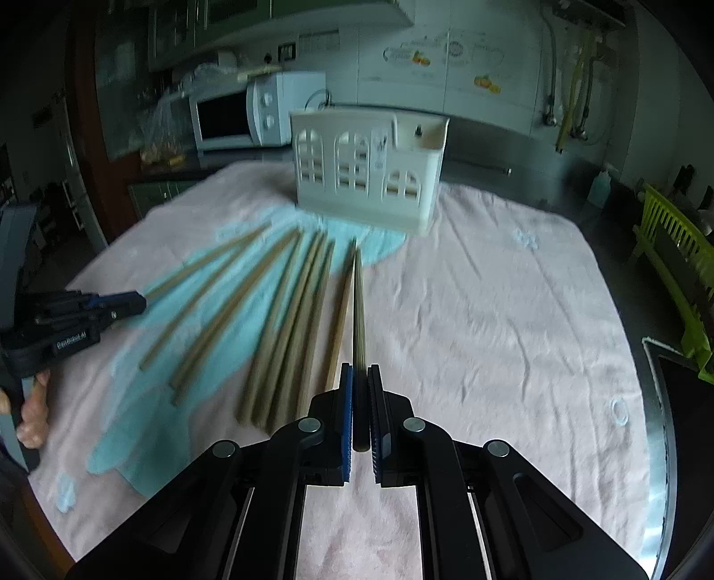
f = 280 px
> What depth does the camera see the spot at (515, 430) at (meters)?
about 0.155 meters
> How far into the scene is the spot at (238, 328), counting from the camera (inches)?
about 8.6 inches
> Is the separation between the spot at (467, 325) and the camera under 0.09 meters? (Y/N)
N
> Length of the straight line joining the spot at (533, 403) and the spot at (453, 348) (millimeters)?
about 81 millimeters
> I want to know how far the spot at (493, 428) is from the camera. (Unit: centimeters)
about 15.9 centimeters
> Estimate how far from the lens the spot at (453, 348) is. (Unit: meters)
about 0.206 meters
